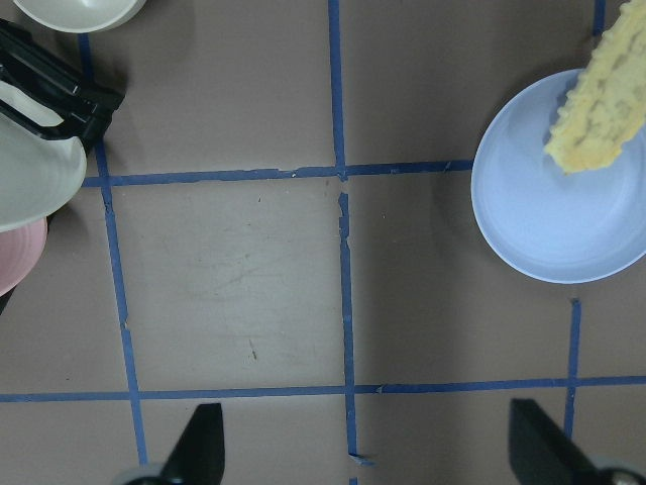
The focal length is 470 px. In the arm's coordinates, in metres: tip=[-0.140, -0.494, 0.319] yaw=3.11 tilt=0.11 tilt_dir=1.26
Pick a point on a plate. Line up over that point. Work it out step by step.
Plate: at (572, 227)
Going straight down, the gripper lands at: (347, 234)
Error right in the image ≈ 0.225 m
Error up in the image ≈ 0.007 m
Image right, in the arm's axes = (cos(yaw), sin(yaw)) = (cos(3.11), sin(3.11)) = (-1.000, 0.032)
Image up, in the arm's axes = (-sin(yaw), cos(yaw)) = (-0.032, -1.000)
Move = error right * image right + error up * image up = 0.225 * (-1.000, 0.032) + 0.007 * (-0.032, -1.000) = (-0.225, 0.000) m
Goal = tip + move = (-0.140, -0.494) + (-0.225, 0.000) = (-0.365, -0.494) m
Distance to move = sqrt((-0.225)^2 + 0.000^2) = 0.225 m
Lined up before the move (within 0.02 m)? 0.225 >= 0.02, so no
